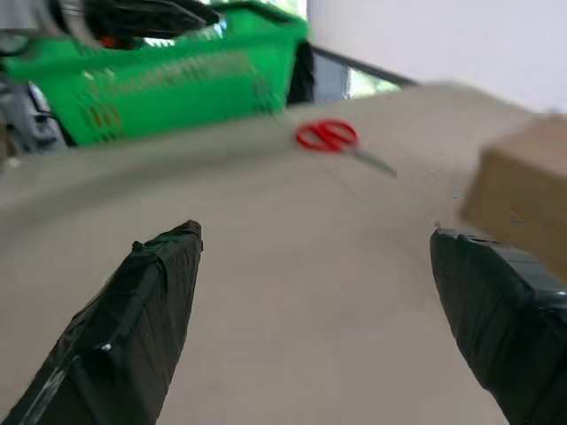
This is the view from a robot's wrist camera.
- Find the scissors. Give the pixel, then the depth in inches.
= [330, 138], 19.3 inches
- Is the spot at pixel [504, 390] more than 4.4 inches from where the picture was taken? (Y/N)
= N.
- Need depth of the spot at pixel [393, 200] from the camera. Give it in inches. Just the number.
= 15.0
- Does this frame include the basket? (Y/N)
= Y.
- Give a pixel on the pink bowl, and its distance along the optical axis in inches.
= Not in the image.
